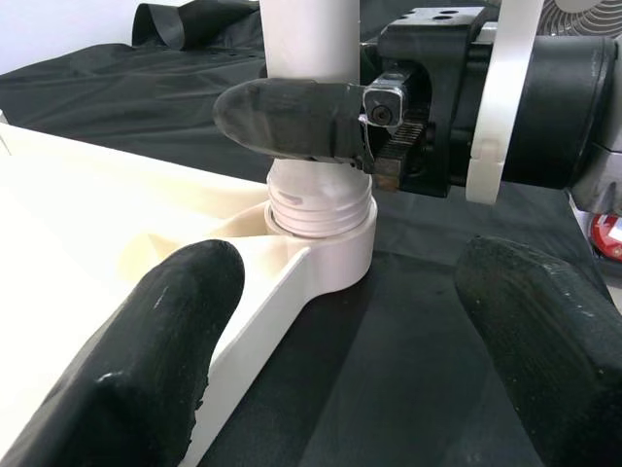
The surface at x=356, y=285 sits 23.0cm from the camera.
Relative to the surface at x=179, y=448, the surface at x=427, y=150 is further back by 6.6cm.
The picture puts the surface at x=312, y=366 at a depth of 19.2cm.
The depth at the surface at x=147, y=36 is 71.9cm.
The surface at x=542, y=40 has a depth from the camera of 11.8cm.
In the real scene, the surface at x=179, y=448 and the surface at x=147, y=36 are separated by 81.6cm, point to point.
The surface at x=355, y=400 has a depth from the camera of 17.8cm.
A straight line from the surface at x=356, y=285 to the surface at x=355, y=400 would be 6.9cm long.
